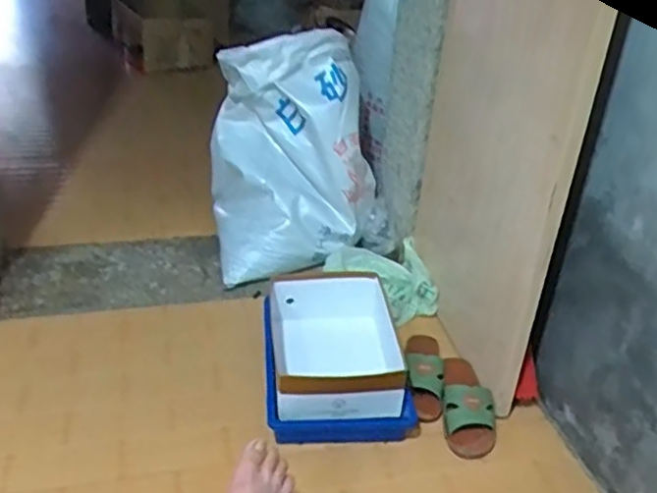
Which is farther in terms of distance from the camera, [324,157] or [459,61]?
[324,157]

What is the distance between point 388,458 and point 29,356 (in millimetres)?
675

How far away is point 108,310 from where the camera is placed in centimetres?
137.2

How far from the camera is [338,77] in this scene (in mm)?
1417

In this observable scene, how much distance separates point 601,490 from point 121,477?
2.462ft

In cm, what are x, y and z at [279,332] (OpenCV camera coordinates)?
(-9.2, 16.2, 126.8)

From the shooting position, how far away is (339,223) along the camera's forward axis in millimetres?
1502

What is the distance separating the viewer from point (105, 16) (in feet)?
8.43

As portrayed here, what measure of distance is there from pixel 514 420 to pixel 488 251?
0.30 meters

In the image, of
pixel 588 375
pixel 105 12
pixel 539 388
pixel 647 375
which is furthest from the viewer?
pixel 105 12

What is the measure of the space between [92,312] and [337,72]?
27.76 inches

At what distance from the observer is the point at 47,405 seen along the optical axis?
110.9cm

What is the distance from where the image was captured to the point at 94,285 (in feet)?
4.83

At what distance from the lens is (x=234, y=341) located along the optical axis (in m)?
1.31

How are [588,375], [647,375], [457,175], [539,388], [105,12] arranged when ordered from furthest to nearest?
[105,12] > [457,175] > [539,388] > [588,375] > [647,375]

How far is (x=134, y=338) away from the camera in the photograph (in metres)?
1.32

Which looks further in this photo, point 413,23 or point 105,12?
point 105,12

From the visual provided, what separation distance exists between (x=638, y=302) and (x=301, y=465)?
567 mm

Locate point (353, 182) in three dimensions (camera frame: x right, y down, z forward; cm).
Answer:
(5.4, -14.3, 149.4)

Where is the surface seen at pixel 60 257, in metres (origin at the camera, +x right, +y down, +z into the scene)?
(-0.597, 0.025, 1.500)

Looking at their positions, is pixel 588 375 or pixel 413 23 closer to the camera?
pixel 588 375

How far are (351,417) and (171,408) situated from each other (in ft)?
1.00

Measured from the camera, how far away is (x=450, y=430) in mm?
1127
